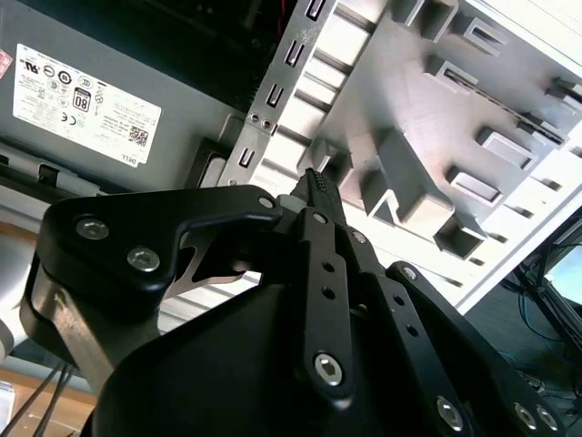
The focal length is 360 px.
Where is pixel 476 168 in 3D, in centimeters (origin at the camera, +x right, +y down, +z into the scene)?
(19.3, -4.8, 37.1)

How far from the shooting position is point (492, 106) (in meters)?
0.34

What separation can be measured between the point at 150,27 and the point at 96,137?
0.10 meters

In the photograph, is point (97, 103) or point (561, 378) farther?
point (561, 378)

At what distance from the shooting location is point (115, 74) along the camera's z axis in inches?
7.48

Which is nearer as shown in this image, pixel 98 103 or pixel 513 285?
pixel 98 103

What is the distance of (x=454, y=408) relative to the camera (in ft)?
0.23

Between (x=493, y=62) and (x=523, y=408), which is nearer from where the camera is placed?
(x=523, y=408)

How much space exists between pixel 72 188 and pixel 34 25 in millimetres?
88

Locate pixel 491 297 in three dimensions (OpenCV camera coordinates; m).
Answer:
(0.867, 0.351, 1.537)

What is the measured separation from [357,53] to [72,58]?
23.2 centimetres

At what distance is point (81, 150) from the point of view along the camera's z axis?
0.700 ft

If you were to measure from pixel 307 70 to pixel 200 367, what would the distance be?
0.32m

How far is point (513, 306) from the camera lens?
1.56m

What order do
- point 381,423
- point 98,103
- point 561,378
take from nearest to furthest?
point 381,423, point 98,103, point 561,378

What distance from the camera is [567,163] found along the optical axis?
37.1 centimetres

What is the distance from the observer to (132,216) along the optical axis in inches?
3.42

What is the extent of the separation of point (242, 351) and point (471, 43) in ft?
1.07

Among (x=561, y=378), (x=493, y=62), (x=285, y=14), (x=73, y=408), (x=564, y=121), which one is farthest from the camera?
(x=561, y=378)

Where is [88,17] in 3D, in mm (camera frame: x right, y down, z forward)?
(-116, -114, 205)

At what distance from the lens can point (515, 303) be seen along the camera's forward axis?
61.09 inches

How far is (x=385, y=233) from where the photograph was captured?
1.399 feet

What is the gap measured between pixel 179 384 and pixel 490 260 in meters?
0.47
